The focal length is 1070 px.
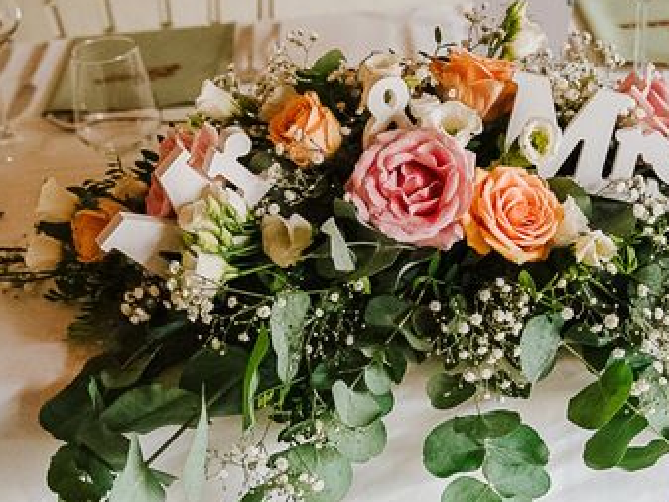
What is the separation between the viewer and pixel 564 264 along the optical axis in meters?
0.90

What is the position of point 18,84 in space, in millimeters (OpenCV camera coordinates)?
(-492, -260, 1692)

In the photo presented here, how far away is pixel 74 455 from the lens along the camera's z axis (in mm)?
936

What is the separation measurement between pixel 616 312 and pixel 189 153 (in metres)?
0.40

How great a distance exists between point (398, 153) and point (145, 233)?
241 millimetres

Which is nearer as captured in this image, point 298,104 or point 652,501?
point 298,104

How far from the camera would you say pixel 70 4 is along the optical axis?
3.17m

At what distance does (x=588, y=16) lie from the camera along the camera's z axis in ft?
5.61

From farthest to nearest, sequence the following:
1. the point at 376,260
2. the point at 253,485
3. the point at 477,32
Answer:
the point at 477,32 > the point at 253,485 > the point at 376,260

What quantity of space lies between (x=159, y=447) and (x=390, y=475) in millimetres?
233

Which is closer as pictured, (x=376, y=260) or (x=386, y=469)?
(x=376, y=260)

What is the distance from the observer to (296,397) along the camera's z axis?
3.12ft

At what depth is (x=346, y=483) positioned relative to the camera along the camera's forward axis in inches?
37.2

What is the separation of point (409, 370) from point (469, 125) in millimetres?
265

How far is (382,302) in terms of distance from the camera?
0.91m

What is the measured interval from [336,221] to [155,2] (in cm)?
240

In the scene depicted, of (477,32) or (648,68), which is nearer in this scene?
(648,68)

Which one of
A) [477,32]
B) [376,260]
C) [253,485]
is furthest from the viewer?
[477,32]

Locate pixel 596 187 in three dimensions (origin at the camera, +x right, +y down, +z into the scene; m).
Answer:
(0.23, -0.06, 0.94)

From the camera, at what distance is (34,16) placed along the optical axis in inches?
124

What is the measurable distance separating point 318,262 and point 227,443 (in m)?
0.24

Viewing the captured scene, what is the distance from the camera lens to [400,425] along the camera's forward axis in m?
1.04

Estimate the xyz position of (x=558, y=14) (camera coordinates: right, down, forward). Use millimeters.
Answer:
(276, -290, 1310)
